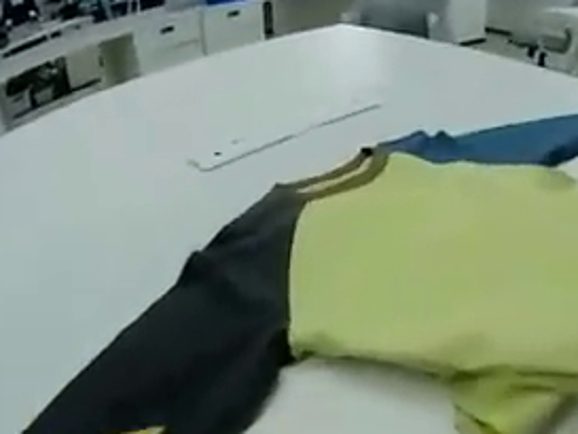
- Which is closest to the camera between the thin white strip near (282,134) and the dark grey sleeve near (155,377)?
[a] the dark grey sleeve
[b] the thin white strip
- a
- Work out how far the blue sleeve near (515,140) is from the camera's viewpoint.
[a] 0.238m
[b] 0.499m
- b
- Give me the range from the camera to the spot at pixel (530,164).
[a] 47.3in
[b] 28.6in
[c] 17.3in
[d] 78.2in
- c
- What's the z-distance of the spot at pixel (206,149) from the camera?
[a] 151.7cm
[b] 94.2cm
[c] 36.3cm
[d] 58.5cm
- d
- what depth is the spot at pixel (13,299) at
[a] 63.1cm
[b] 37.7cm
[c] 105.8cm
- b
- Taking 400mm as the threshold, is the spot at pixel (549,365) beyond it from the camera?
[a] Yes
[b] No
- b
